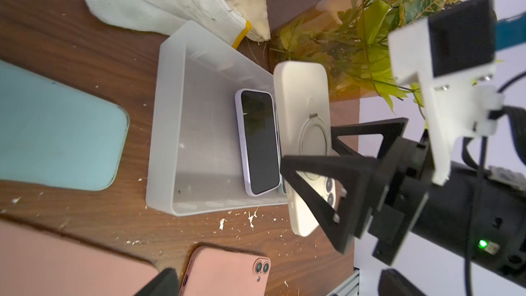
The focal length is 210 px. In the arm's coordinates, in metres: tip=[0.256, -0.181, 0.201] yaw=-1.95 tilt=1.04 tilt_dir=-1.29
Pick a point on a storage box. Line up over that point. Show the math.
Storage box: at (195, 182)
Where the gripper would land: (126, 214)
Offset right in the image ≈ 0.073 m
Offset up in the image ≈ 0.026 m
Image right, in the arm's axes = (cos(yaw), sin(yaw)) = (cos(-1.95), sin(-1.95)) = (-0.370, -0.929)
Image up, in the arm's axes = (-sin(yaw), cos(yaw)) = (0.929, -0.370)
Move = offset right × image right + offset up × image up = 0.073 × (-0.370, -0.929) + 0.026 × (0.929, -0.370) = (-0.003, -0.077) m
Target = tip + move = (0.256, -0.181) + (-0.003, -0.077) = (0.253, -0.258) m
Distance to move = √((-0.003)² + (-0.077)²) = 0.077 m
Lined up to begin with (within 0.02 m)? 0.077 ≥ 0.02, so no
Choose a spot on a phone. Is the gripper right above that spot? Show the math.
Phone: at (255, 116)
Where the gripper would land: (126, 214)
Offset right in the image ≈ 0.165 m
Offset up in the image ≈ 0.118 m
Image right, in the arm's axes = (cos(yaw), sin(yaw)) = (cos(-1.95), sin(-1.95)) = (-0.370, -0.929)
Image up, in the arm's axes = (-sin(yaw), cos(yaw)) = (0.929, -0.370)
Move = offset right × image right + offset up × image up = 0.165 × (-0.370, -0.929) + 0.118 × (0.929, -0.370) = (0.049, -0.197) m
Target = tip + move = (0.256, -0.181) + (0.049, -0.197) = (0.305, -0.378) m
Distance to move = √(0.049² + (-0.197)²) = 0.203 m
Lined up (within 0.02 m)? 0.203 ≥ 0.02, so no
